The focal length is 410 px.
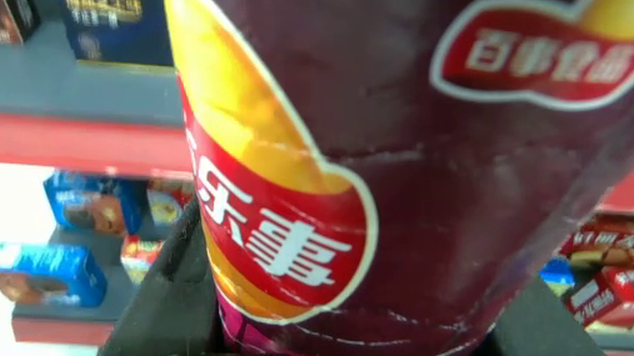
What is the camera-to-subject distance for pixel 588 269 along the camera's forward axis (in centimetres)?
75.5

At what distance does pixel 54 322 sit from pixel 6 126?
0.435 m

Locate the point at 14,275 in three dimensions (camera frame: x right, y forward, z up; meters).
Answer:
(-0.439, 0.562, -0.142)

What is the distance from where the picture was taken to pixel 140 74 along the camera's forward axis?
35.1 centimetres

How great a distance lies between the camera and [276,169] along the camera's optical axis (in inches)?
1.85

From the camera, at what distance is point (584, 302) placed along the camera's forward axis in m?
0.694

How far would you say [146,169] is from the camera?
12.66 inches

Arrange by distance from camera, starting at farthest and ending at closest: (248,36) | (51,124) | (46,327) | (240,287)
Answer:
(46,327)
(51,124)
(240,287)
(248,36)

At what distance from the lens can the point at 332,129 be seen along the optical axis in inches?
1.68

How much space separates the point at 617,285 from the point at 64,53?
2.624 feet

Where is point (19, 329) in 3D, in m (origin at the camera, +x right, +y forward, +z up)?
(-0.469, 0.610, -0.239)

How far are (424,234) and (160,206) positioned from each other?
714 mm

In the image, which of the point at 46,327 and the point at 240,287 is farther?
the point at 46,327

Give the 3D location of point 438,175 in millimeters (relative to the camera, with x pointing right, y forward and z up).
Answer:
(13, 45, 0)

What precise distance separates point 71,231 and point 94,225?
42mm

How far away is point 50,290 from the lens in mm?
588

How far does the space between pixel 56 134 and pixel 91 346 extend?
48.1cm

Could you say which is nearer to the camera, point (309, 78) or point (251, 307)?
point (309, 78)

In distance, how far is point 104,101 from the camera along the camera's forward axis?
32.3cm

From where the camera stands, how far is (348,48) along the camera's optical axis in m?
0.037

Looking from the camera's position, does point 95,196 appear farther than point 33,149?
Yes

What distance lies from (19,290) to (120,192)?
0.205 meters

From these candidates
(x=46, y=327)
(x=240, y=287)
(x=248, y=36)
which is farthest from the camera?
(x=46, y=327)
